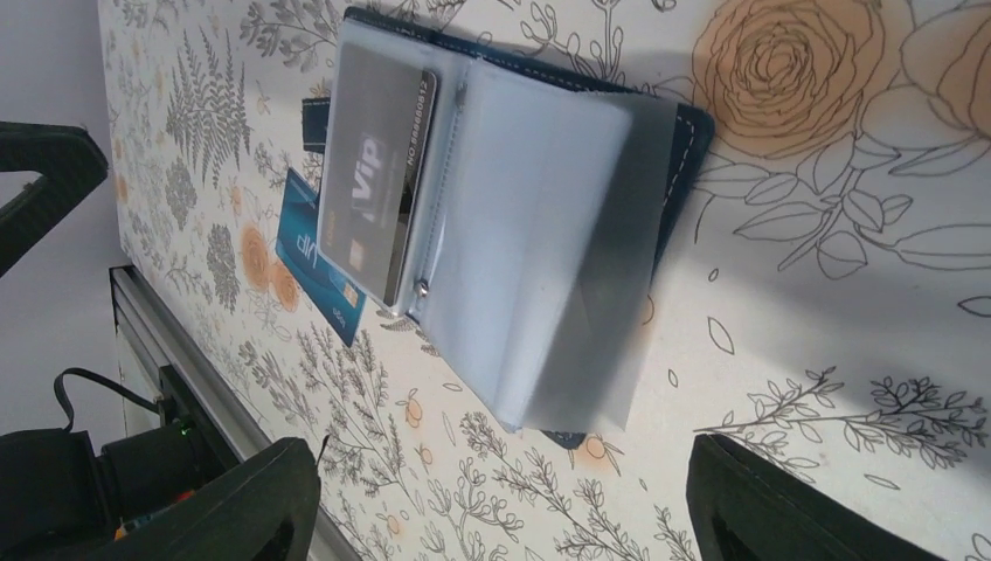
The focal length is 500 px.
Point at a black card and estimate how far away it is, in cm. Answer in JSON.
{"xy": [387, 88], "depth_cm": 17.0}
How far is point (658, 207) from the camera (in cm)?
12.1
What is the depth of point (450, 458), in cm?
20.2
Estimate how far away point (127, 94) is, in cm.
44.3
